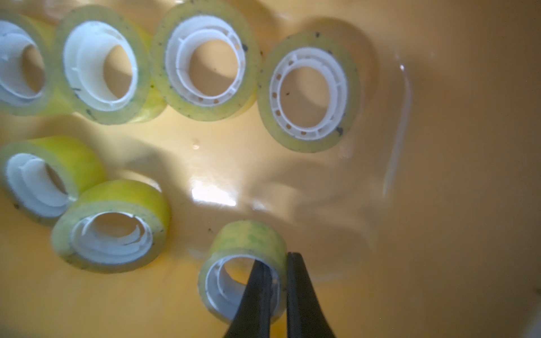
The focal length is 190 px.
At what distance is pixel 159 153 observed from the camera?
11.0cm

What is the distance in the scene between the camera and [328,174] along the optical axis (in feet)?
0.345

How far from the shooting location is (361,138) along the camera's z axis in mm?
98

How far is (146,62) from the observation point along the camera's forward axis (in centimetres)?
8.2

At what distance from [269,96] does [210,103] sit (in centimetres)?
2.7

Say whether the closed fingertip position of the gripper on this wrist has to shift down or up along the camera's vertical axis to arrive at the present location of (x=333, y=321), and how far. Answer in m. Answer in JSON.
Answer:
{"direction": "down", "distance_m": 0.035}

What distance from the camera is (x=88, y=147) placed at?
0.358ft

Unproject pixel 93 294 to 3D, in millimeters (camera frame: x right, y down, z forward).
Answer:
(-106, 74, 114)

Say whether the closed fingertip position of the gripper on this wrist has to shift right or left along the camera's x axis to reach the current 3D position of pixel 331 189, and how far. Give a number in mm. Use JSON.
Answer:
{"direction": "right", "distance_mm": 35}

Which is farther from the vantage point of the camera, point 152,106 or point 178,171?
point 178,171

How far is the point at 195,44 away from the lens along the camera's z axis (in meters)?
0.091

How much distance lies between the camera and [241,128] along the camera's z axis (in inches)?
4.06

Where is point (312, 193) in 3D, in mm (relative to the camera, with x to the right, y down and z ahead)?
(25, 16, 108)

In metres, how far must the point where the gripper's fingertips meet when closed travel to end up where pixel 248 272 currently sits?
0.018

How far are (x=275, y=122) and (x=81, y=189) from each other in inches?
4.34

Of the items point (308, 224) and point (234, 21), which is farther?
point (308, 224)

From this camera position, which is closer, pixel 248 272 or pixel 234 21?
pixel 234 21

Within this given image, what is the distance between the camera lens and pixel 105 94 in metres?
0.094

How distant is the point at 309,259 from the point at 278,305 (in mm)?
45

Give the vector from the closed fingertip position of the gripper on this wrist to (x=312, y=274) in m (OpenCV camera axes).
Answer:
(0.027, 0.014, 0.024)

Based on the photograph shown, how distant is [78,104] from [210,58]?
0.064 meters

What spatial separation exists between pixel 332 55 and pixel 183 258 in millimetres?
137

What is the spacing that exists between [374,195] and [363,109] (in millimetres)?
44

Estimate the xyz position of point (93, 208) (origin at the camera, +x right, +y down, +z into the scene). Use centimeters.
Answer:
(-8.4, 2.0, 9.0)

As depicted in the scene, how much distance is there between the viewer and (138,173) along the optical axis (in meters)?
0.114
